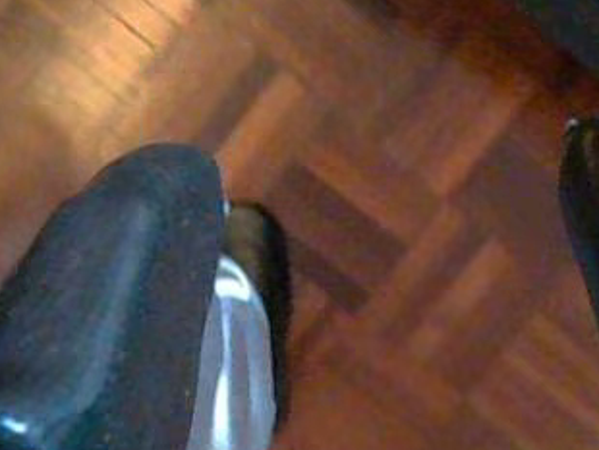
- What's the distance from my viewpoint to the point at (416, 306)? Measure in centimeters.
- roughly 68.0cm
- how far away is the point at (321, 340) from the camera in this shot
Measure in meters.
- roughly 0.685m
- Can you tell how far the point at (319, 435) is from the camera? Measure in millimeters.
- roughly 695mm
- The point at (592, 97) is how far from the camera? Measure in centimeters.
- roughly 64.6cm
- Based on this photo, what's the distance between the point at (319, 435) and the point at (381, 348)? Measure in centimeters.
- roughly 9.8cm
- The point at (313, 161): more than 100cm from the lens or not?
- no
